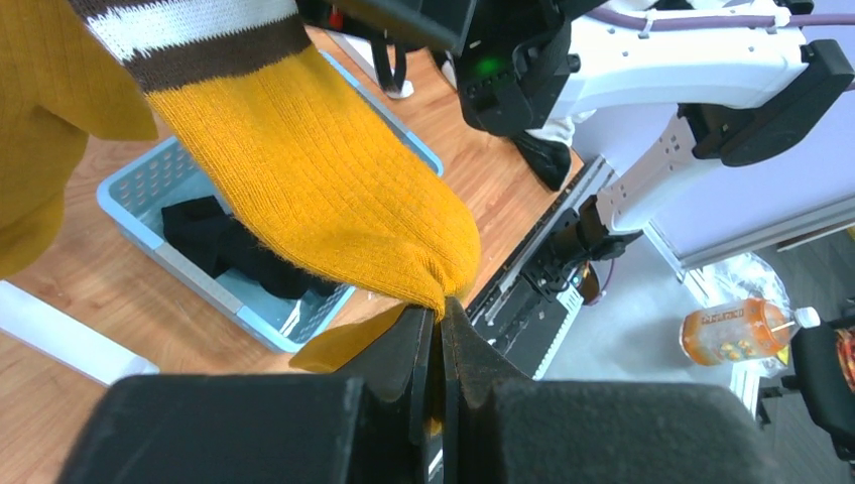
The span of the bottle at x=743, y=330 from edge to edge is 10cm.
